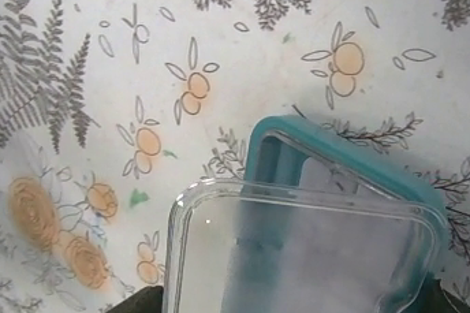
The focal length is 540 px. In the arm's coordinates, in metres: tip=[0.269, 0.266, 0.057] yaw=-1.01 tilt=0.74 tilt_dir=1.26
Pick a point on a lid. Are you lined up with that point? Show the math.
Lid: pixel (290, 287)
Spot straight below the gripper: (293, 297)
Error right in the image ≈ 0.006 m
Error up in the image ≈ 0.010 m
Image right, in the arm's axes = (cos(yaw), sin(yaw)) = (cos(-1.01), sin(-1.01)) = (0.532, -0.847)
Image up, in the arm's axes = (-sin(yaw), cos(yaw)) = (0.847, 0.532)
Move = error right × image right + error up × image up = 0.006 × (0.532, -0.847) + 0.010 × (0.847, 0.532) = (0.012, 0.000) m
Target = tip + move = (0.269, 0.266) + (0.012, 0.000) = (0.281, 0.266) m
Distance to move = √(0.012² + 0.000²) = 0.012 m
Lined up (within 0.02 m)? 0.012 < 0.02, so yes
